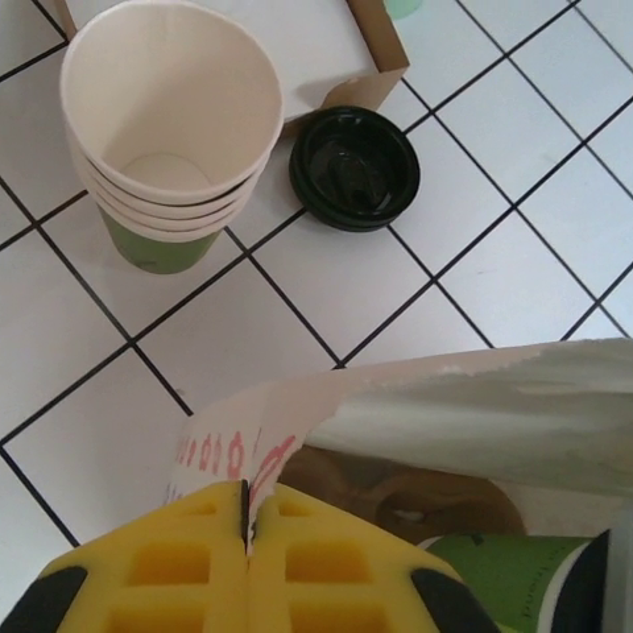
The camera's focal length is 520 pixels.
To approach the mint-green cup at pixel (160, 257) from the side facing the black lid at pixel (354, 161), do I come in from the left or right, in the camera view?
right
If the black lid were pushed sideways until it fit snugly against the mint-green cup, which way would it travel in the photo, left or right?
left
